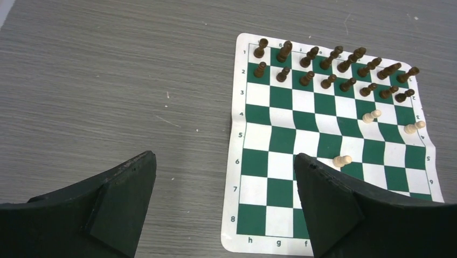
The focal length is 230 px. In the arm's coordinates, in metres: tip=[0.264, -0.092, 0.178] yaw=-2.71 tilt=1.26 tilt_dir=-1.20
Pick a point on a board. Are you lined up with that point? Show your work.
Board: at (294, 119)
Where the gripper would land if lowered vertically: (202, 191)
Error right in the picture ≈ 0.134 m
Error up in the picture ≈ 0.106 m
Picture right, in the arm's axes = (cos(yaw), sin(yaw)) = (cos(-2.71), sin(-2.71)) = (-0.908, -0.418)
Picture up, in the arm's axes = (-sin(yaw), cos(yaw)) = (0.418, -0.908)
Move = error right × picture right + error up × picture up = 0.134 × (-0.908, -0.418) + 0.106 × (0.418, -0.908) = (-0.077, -0.152) m
Goal = tip + move = (0.264, -0.092) + (-0.077, -0.152) = (0.187, -0.244) m
Length of the move = √((-0.077)² + (-0.152)²) = 0.170 m
Lined up (within 0.02 m)? 0.170 ≥ 0.02, so no
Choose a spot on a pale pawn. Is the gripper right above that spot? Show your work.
Pale pawn: at (412, 128)
Where the gripper would land if lowered vertically: (202, 191)
Error right in the picture ≈ 0.333 m
Error up in the picture ≈ 0.102 m
Picture right, in the arm's axes = (cos(yaw), sin(yaw)) = (cos(-2.71), sin(-2.71)) = (-0.908, -0.418)
Picture up, in the arm's axes = (-sin(yaw), cos(yaw)) = (0.418, -0.908)
Move = error right × picture right + error up × picture up = 0.333 × (-0.908, -0.418) + 0.102 × (0.418, -0.908) = (-0.260, -0.232) m
Goal = tip + move = (0.264, -0.092) + (-0.260, -0.232) = (0.004, -0.324) m
Length of the move = √((-0.260)² + (-0.232)²) = 0.348 m
Lined up (within 0.02 m)? 0.348 ≥ 0.02, so no
